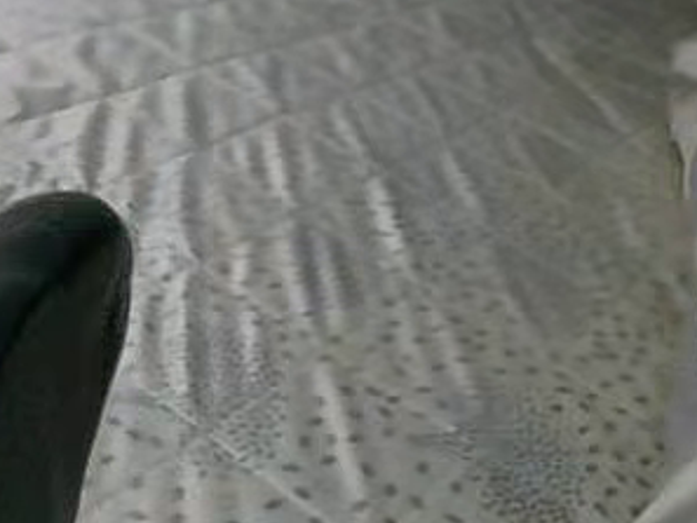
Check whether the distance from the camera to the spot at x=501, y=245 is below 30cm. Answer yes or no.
No

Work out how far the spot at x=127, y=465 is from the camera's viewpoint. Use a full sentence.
The distance from the camera to the spot at x=127, y=465 is 44.1cm.

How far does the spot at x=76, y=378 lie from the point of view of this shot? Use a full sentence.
Relative to the camera, the spot at x=76, y=378 sits at a depth of 8.8cm.

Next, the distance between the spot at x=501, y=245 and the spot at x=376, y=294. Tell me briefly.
Straight-line distance, the spot at x=501, y=245 to the spot at x=376, y=294: 12.0cm.

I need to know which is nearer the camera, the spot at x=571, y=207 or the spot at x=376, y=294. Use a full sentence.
When the spot at x=571, y=207 and the spot at x=376, y=294 are compared by distance to the camera, the closer is the spot at x=376, y=294.

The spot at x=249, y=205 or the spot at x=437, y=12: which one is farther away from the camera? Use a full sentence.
Measured from the camera, the farther of the spot at x=249, y=205 and the spot at x=437, y=12 is the spot at x=437, y=12.

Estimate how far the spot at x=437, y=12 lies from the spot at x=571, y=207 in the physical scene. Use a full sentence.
As the crow flies, the spot at x=571, y=207 to the spot at x=437, y=12 is 34.9cm.

